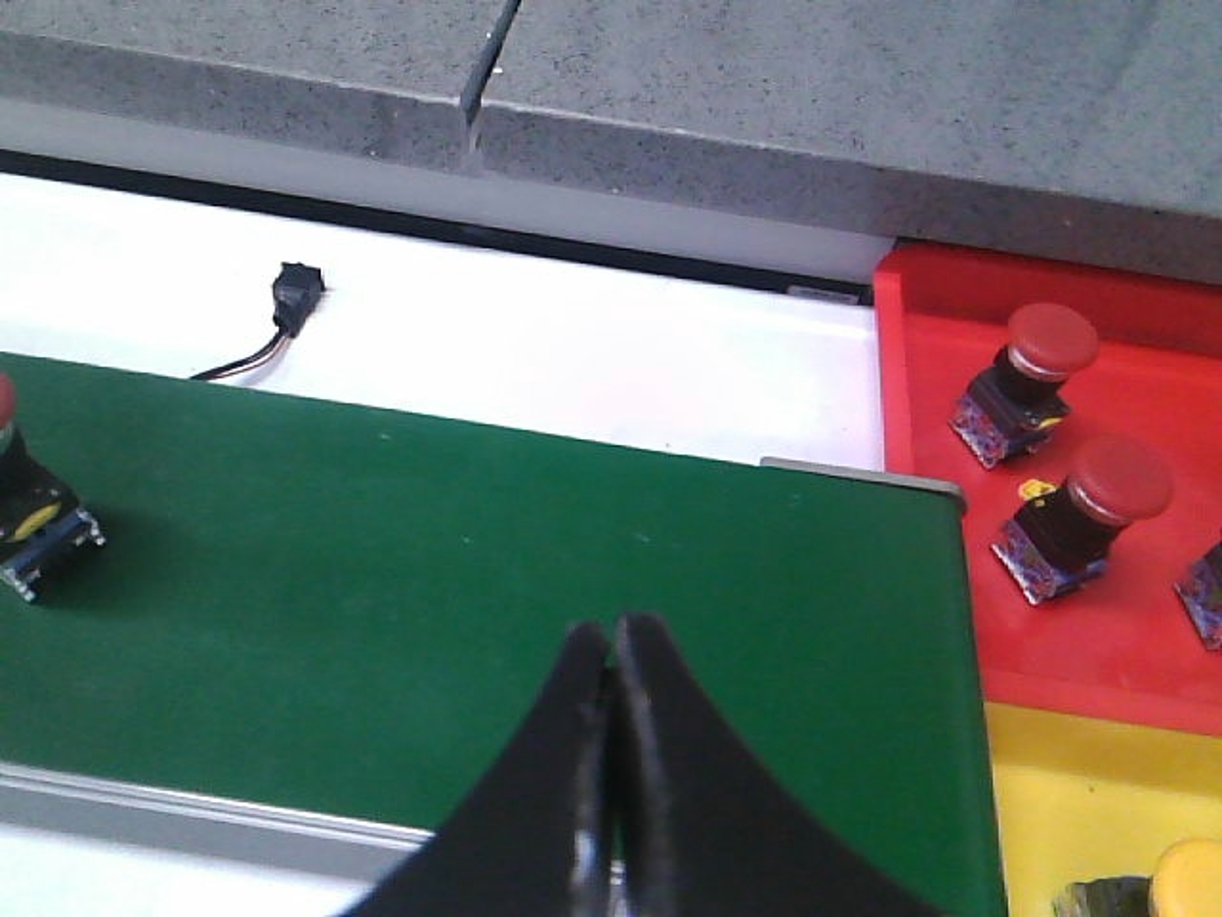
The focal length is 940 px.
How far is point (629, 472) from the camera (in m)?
0.349
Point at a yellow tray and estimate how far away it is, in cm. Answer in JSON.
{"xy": [1096, 797], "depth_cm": 35.5}
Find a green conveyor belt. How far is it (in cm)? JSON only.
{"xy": [325, 606], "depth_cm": 30.8}
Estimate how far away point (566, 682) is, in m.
0.095
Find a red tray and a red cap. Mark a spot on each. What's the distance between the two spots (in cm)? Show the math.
Red tray: pixel (1114, 650), depth ≈ 39.3 cm
Red cap: pixel (1054, 342), depth ≈ 39.5 cm
Gap across the image ≈ 13.0 cm
Depth gap = 39.5 - 39.3 = 0.2 cm
Straight-line distance = sqrt(gap across the image^2 + depth gap^2) = sqrt(13.0^2 + 0.2^2) = 13.0 cm
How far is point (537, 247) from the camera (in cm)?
52.8
